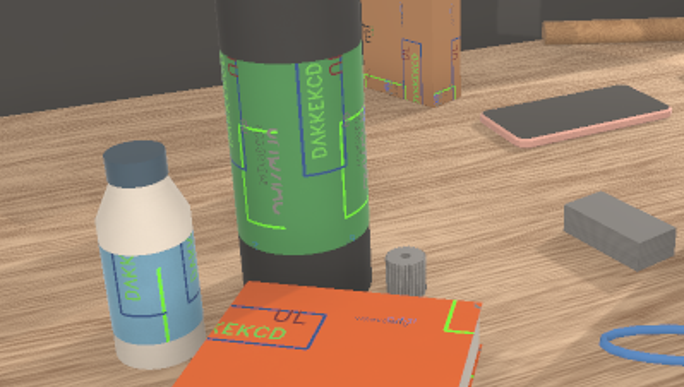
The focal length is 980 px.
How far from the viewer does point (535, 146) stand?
29.98 inches

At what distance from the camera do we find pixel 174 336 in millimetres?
525

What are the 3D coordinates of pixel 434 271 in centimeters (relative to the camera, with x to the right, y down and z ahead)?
(5.6, 4.7, 60.1)

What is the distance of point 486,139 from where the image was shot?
782mm

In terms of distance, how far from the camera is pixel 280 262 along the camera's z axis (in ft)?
1.811

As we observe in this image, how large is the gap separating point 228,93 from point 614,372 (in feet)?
0.812

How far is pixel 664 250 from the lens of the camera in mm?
592

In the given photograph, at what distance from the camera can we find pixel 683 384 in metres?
0.486

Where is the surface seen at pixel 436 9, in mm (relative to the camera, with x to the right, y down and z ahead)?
(78, -154, 814)

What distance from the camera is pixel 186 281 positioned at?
0.520 meters

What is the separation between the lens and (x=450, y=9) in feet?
2.711

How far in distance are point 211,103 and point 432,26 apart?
8.35 inches

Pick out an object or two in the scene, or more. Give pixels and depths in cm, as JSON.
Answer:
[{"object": "phone", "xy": [573, 115], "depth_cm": 79.7}, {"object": "bottle", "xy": [148, 259], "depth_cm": 50.3}]
